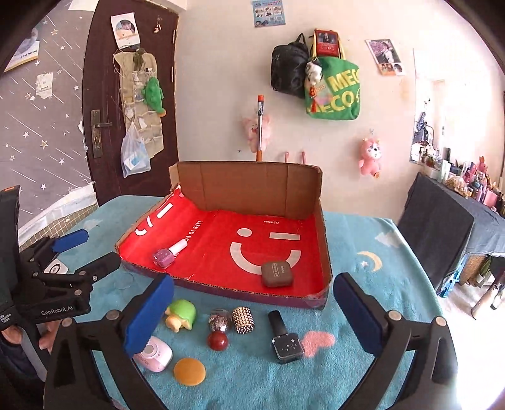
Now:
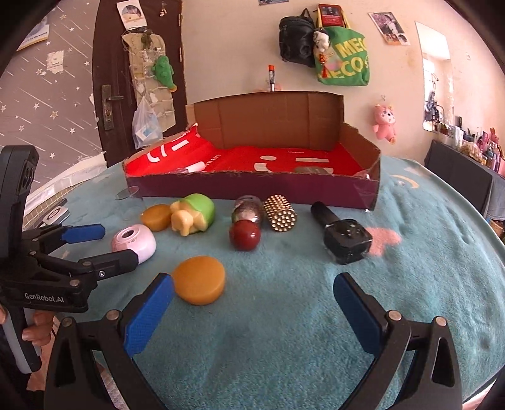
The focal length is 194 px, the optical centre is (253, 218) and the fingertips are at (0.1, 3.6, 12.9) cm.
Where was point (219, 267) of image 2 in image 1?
[201, 366]
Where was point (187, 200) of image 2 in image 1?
[176, 311]
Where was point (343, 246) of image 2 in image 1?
[280, 357]
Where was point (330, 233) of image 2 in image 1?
[274, 347]
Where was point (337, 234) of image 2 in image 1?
[279, 348]
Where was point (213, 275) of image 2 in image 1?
[199, 374]
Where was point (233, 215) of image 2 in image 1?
[209, 324]
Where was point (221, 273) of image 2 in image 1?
[203, 371]
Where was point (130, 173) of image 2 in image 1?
[122, 254]
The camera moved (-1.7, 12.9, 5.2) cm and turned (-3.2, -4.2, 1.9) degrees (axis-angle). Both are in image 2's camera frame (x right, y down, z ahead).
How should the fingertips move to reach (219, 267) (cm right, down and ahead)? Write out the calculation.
Same point in image 1: (201, 366)
Lens distortion: too large to triangulate
Depth by eye: about 12.6 cm
Right of the camera = (x - centre x) * depth / focal length = (219 - 253) * 12.6 / 194 = -2.2 cm
Down from the camera = (y - centre y) * depth / focal length = (267 - 218) * 12.6 / 194 = 3.2 cm
Offset = (right, down, depth) - fingertips = (-2.2, 3.2, 12.6) - (0.1, 3.6, 12.9) = (-2.3, -0.4, -0.3) cm
Between the fingers? maybe
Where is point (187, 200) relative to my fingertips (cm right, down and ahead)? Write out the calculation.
Same point in image 1: (176, 311)
Lens distortion: too large to triangulate
Depth by eye: about 17.8 cm
Right of the camera: about -6.4 cm
Down from the camera: about -1.8 cm
Offset = (right, down, depth) - fingertips = (-6.4, -1.8, 17.8) - (0.1, 3.6, 12.9) = (-6.5, -5.4, 4.9) cm
Between the fingers? no
